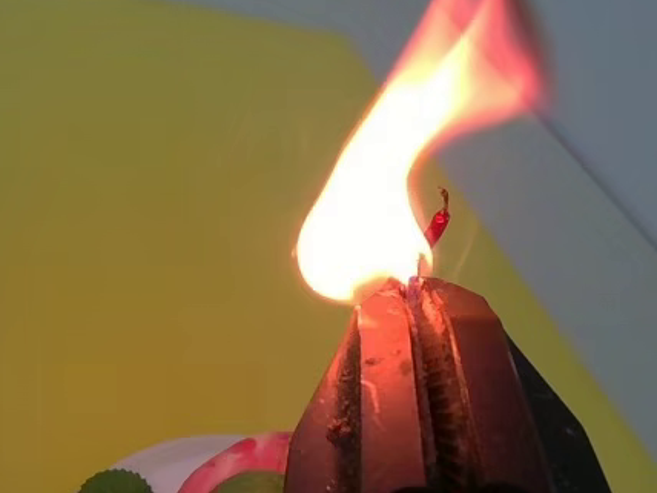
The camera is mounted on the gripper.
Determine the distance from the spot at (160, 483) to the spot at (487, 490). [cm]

14.0 cm

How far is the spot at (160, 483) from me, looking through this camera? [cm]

17.5 cm

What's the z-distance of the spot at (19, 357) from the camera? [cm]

19.8 cm

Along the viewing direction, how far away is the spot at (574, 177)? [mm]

591 mm

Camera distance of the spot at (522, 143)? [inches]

22.7 in

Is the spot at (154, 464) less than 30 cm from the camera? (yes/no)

yes

